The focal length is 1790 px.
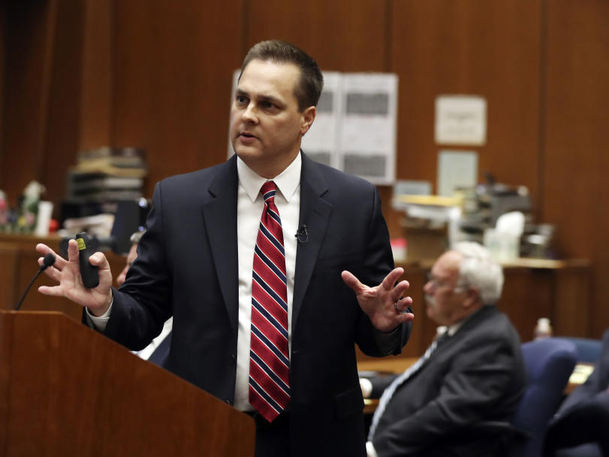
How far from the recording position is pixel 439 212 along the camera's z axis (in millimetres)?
10484

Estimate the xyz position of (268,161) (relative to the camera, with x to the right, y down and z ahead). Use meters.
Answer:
(-0.08, -0.14, 3.77)

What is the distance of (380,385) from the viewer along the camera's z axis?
7004 millimetres

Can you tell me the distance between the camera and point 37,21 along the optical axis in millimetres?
12525

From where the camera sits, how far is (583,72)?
11412 millimetres

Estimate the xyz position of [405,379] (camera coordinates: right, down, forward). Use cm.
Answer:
(39, 58, 686)

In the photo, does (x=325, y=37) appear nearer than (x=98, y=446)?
No

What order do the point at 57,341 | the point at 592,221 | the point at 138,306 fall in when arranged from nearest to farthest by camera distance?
1. the point at 57,341
2. the point at 138,306
3. the point at 592,221

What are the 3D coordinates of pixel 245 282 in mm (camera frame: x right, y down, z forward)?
(-121, 109, 3637)

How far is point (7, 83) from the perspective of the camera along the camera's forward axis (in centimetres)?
1312

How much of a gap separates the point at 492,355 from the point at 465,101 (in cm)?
511

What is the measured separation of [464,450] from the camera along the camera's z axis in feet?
21.1

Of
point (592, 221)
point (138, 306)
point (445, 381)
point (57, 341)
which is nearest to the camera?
point (57, 341)

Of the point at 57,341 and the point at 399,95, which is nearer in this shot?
the point at 57,341

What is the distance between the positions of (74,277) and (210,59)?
28.5 ft

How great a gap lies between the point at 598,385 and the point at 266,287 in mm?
4815

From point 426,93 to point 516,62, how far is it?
2.02ft

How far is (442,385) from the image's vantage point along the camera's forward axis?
264 inches

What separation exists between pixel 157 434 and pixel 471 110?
877 cm

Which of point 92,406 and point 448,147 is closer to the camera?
point 92,406

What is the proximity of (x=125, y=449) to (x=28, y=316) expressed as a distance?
1.00ft

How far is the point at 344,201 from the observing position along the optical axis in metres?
3.84

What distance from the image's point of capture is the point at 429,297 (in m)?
7.34
